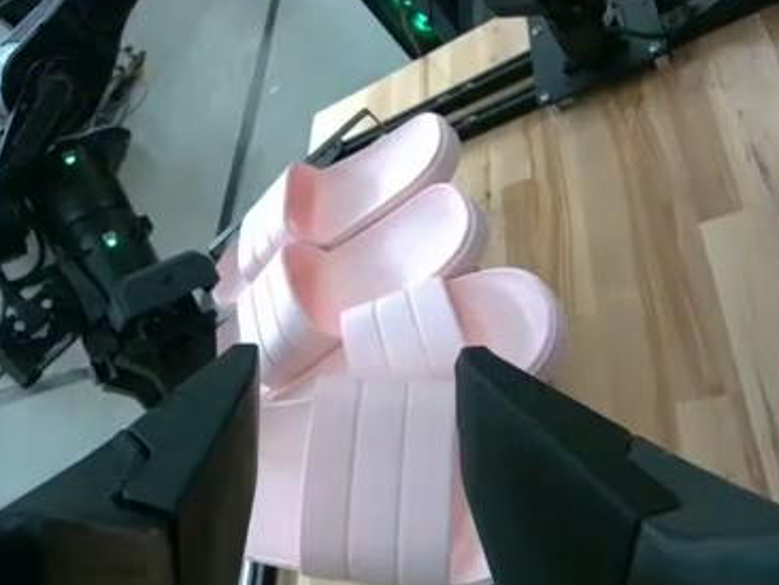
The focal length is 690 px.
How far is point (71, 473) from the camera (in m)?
0.066
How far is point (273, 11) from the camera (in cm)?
372.5
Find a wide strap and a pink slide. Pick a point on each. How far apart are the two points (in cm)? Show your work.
Wide strap: at (377, 479), depth: about 33.8 cm
Pink slide: at (335, 517), depth: about 33.7 cm
Gap across the image: about 2.8 cm
Depth gap = 33.8 - 33.7 = 0.1 cm
Total distance = sqrt(gap across the image^2 + depth gap^2) = sqrt(2.8^2 + 0.1^2) = 2.8 cm
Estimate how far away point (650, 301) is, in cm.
54.5
